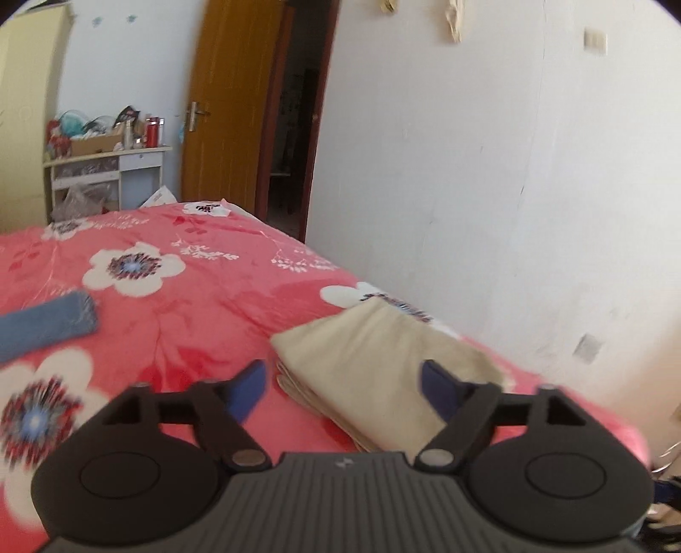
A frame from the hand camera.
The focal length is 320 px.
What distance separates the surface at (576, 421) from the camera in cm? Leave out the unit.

6.6

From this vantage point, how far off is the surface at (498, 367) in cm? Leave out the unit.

36.2

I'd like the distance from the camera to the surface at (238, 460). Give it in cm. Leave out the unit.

5.9

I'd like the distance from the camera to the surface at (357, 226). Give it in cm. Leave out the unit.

168.0

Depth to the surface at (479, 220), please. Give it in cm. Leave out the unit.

116.1

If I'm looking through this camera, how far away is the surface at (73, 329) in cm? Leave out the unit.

34.1

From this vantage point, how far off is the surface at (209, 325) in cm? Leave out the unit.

44.4

